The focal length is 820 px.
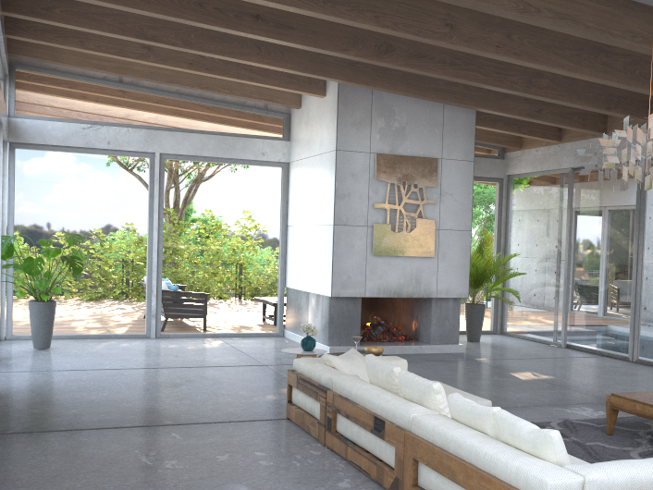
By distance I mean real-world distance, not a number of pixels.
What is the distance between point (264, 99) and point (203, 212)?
189 centimetres

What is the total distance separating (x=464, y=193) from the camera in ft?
37.2

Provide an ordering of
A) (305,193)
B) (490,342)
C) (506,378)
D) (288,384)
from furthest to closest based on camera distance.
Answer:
(490,342) → (305,193) → (506,378) → (288,384)

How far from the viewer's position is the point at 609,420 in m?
6.40

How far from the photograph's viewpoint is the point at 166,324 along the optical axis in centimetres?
1216

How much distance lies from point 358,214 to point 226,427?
16.0 feet

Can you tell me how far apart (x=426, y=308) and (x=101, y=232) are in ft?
15.5

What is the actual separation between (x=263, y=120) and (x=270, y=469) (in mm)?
8042

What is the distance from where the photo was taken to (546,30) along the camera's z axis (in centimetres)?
829

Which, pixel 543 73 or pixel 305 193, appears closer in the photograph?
pixel 543 73

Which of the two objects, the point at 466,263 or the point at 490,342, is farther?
the point at 490,342

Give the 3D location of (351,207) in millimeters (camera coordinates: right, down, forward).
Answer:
(338, -489, 10789)

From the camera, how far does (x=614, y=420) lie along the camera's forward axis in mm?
6401

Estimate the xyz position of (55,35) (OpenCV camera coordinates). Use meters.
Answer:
(-3.19, -2.47, 10.03)

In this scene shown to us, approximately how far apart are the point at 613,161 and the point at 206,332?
802 cm

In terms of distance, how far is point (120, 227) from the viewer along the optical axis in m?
11.9

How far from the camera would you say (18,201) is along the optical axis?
453 inches

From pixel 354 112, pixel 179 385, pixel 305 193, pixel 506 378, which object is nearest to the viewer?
pixel 179 385

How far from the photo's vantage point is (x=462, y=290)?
37.2ft

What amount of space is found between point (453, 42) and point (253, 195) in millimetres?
5311

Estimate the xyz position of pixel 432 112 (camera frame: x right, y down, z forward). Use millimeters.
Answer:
(1442, -1800, 11155)

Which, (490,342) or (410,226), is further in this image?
(490,342)

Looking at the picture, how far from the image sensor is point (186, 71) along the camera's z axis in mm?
10656
